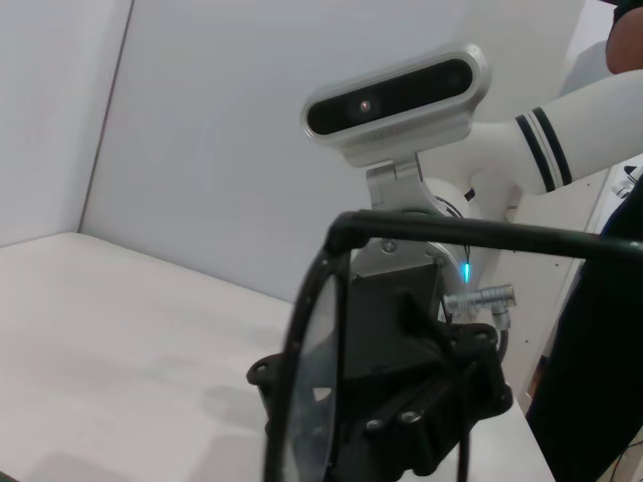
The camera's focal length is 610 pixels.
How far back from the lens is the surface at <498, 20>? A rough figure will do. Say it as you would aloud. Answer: One hundred fifty-five centimetres
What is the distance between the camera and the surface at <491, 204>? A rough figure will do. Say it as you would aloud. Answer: One hundred eighty centimetres
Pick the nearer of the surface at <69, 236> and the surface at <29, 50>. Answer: The surface at <29, 50>
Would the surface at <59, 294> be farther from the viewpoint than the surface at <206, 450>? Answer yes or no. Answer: Yes
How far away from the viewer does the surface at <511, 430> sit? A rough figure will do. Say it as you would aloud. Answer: Sixty-one centimetres
